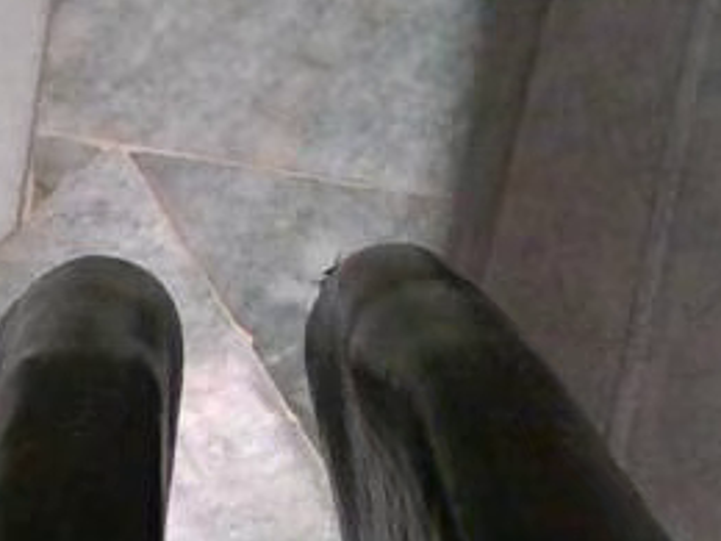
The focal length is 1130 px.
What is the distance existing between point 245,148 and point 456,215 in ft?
0.423

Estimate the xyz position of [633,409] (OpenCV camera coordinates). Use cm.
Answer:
(7.8, 4.1, 33.6)

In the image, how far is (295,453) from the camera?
66.0cm

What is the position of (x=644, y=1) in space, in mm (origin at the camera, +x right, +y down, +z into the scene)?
(86, -81, 373)

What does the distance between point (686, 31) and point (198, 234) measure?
0.340 metres

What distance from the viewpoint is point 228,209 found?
63.8 centimetres

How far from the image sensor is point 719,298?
323 millimetres

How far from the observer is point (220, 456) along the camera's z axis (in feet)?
2.120

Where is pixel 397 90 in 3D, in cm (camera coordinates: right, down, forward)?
(1.9, -10.3, 67.4)

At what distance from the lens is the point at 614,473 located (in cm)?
7.5

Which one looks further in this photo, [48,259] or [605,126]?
[48,259]

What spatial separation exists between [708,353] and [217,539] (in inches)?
15.72

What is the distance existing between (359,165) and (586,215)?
0.994 feet

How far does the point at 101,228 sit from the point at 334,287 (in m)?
0.532

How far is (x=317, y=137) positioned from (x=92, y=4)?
14.5 centimetres

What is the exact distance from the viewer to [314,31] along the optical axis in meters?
0.663

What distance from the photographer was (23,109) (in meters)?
0.606

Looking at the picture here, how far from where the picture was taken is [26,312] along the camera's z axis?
83mm

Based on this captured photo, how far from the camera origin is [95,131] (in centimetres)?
61.7
